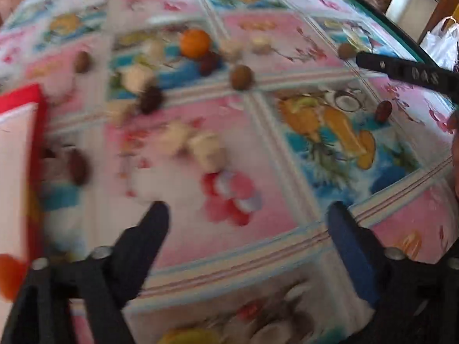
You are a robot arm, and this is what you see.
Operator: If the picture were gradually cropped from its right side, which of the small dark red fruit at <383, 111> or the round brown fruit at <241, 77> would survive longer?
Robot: the round brown fruit
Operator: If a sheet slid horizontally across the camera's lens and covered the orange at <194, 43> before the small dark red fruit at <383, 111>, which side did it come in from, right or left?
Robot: left
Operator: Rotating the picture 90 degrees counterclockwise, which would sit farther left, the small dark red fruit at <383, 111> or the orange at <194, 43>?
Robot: the orange
